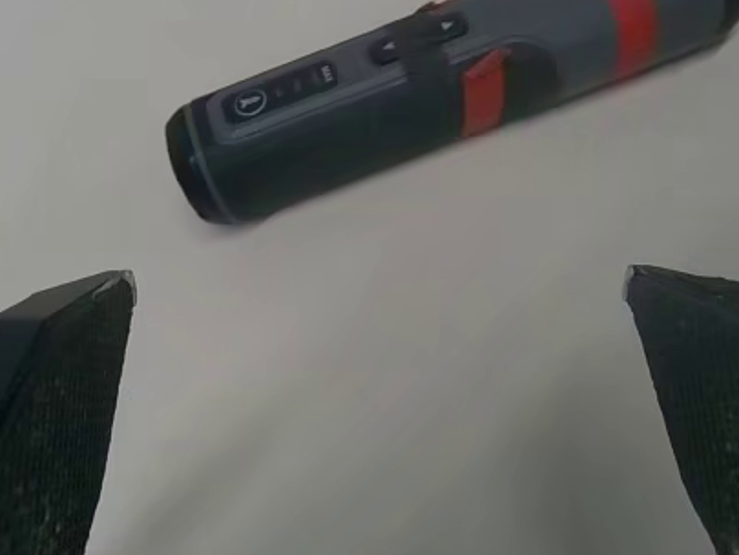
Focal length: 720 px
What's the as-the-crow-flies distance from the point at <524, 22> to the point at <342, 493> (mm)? 118 mm
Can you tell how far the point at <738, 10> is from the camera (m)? 0.187 m
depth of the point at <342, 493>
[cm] 14.1 cm
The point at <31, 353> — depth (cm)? 6.9 cm
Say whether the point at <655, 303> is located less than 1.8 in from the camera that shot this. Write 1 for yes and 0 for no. 0
